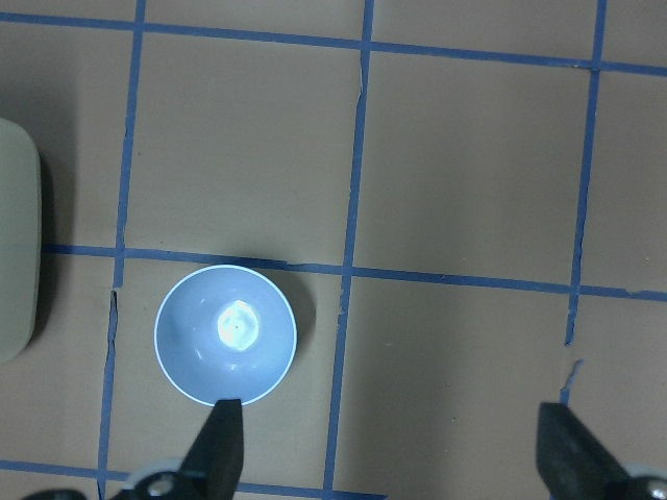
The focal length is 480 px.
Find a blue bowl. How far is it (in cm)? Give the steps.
Position in the image: (225, 327)
Opposite edges: (154, 338), (295, 331)
Apparent size = √((295 − 154)² + (338 − 331)²) = 141 px
Real size ≈ 13.6 cm
Depth = focal length × real size ÷ apparent size = 480 × 13.6 ÷ 141 = 46.3 cm
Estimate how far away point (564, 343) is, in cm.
51.3
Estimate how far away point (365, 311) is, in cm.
51.6
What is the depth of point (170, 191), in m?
0.515
